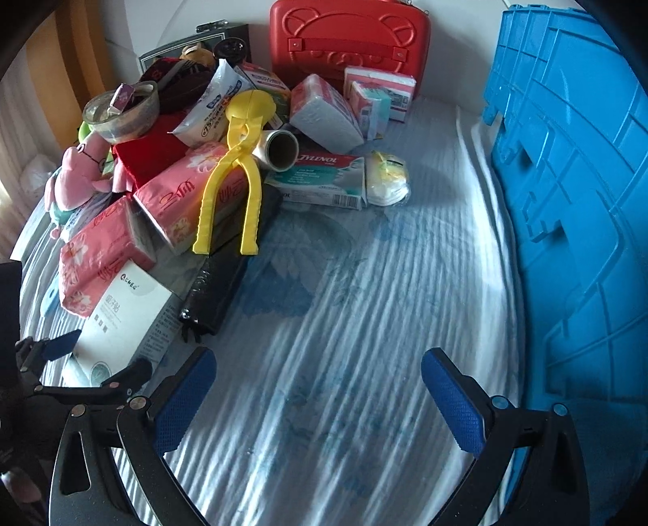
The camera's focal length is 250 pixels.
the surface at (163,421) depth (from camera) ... 6 cm.
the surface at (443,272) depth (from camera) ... 21 cm.
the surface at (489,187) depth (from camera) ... 25 cm.
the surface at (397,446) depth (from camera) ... 14 cm.
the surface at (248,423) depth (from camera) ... 15 cm.
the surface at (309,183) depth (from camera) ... 24 cm.
